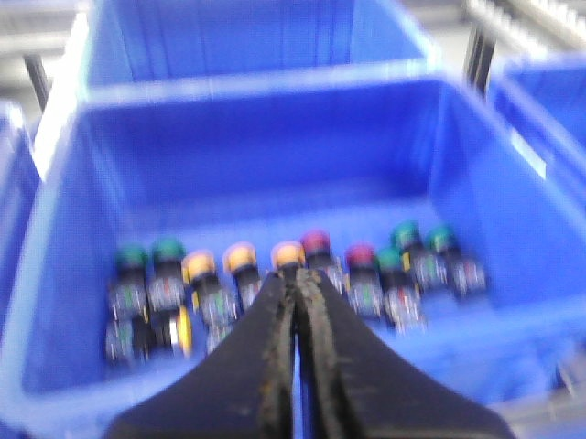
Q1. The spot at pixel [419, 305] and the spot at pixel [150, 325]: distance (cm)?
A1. 26.8 centimeters

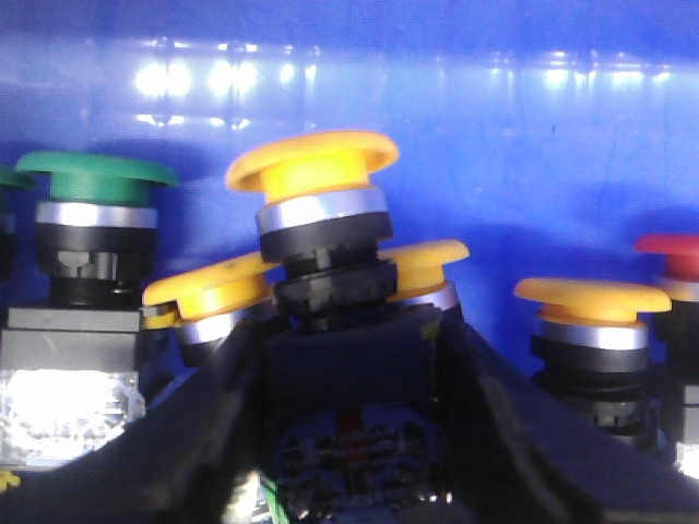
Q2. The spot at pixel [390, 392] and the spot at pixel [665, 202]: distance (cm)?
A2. 11.8 centimeters

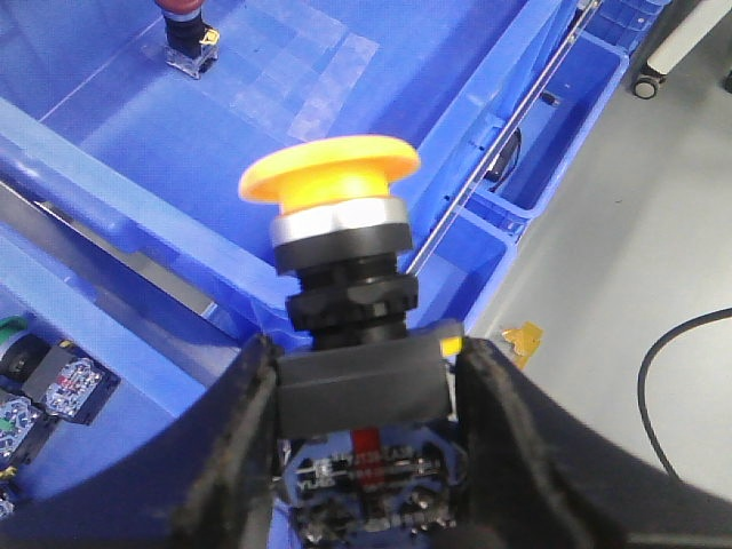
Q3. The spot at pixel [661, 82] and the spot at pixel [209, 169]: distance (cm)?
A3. 142.3 centimeters

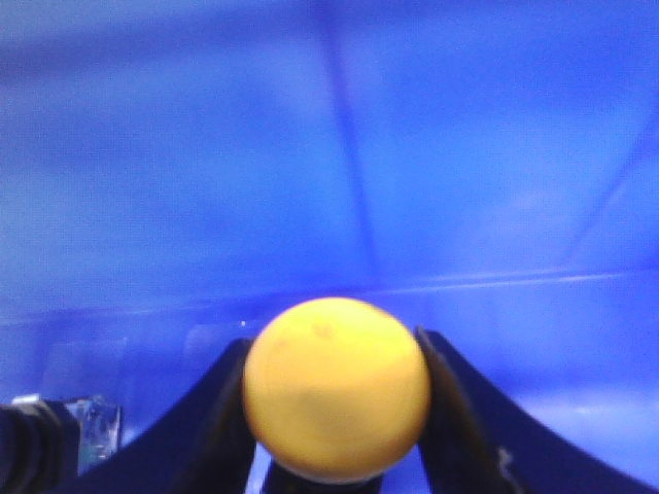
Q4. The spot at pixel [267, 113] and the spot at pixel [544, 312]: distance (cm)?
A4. 12.4 centimeters

